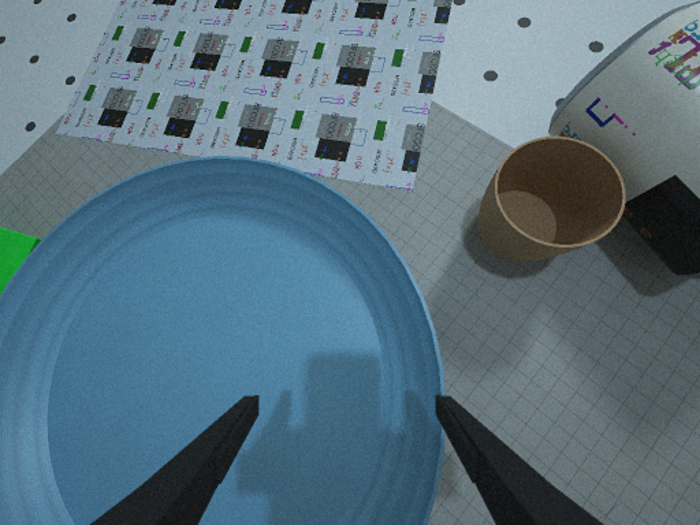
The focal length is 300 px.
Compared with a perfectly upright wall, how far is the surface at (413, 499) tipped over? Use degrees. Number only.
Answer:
43
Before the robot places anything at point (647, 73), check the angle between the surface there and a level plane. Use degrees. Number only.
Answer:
36
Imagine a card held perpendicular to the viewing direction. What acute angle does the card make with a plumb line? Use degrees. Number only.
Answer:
75
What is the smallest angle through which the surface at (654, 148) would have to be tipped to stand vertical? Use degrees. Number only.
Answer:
31
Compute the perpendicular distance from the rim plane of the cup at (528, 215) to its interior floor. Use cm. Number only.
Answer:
4.6
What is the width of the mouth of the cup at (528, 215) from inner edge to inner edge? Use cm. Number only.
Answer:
5.4
